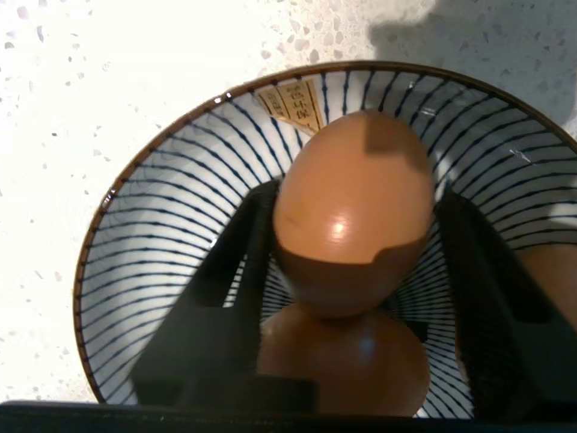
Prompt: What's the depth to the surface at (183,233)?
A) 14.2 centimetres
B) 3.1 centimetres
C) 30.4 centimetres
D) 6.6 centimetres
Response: A

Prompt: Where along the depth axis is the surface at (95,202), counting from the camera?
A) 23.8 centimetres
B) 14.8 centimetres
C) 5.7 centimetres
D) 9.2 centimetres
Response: B

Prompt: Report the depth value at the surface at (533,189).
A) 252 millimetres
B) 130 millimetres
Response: B

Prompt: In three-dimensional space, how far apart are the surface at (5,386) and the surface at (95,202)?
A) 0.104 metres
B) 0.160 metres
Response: A

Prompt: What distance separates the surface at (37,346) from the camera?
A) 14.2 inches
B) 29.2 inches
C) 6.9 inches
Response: C

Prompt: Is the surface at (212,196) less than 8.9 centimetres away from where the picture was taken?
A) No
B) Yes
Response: A

